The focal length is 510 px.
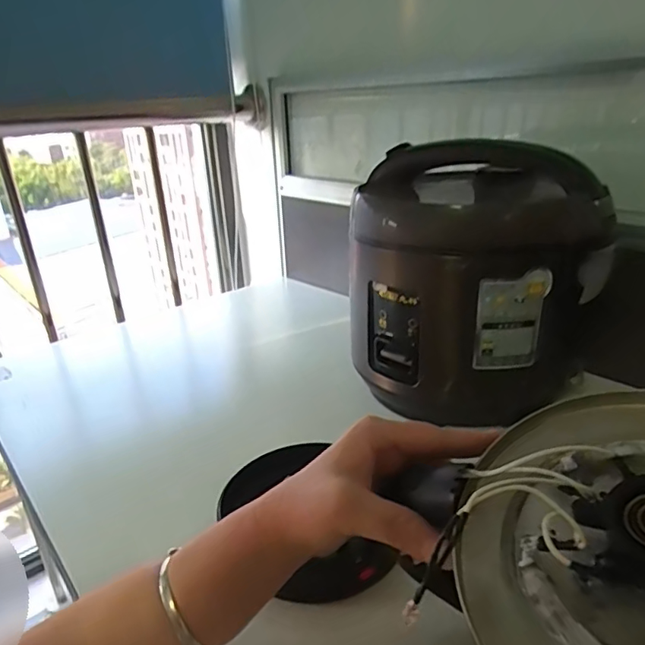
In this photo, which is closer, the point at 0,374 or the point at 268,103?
the point at 0,374

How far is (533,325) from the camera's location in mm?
479

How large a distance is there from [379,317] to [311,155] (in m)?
0.555

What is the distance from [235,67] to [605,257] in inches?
32.83

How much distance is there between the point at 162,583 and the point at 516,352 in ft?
1.185

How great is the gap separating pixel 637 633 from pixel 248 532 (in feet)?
0.592

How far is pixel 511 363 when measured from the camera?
495mm

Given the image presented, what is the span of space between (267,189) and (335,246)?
1.148 feet

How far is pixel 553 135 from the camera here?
29.31 inches

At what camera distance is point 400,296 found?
50.3 cm

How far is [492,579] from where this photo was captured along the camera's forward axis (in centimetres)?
21.5

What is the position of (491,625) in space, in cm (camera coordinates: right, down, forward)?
(6.8, 12.2, 20.3)

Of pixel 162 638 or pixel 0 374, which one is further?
pixel 0 374

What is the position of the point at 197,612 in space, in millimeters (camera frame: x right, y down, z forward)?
(-70, 163, 282)

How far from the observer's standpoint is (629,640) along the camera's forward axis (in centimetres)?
18.5

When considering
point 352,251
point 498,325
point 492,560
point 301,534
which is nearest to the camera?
point 492,560

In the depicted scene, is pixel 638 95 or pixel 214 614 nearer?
pixel 214 614

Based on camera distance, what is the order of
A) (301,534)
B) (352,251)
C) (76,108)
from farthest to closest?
1. (76,108)
2. (352,251)
3. (301,534)

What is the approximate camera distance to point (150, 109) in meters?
0.913

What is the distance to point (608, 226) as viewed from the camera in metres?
0.475

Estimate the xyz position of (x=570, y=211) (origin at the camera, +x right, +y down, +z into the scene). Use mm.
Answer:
(218, -97, 460)

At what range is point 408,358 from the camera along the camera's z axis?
525 millimetres

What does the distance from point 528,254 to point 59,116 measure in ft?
2.457
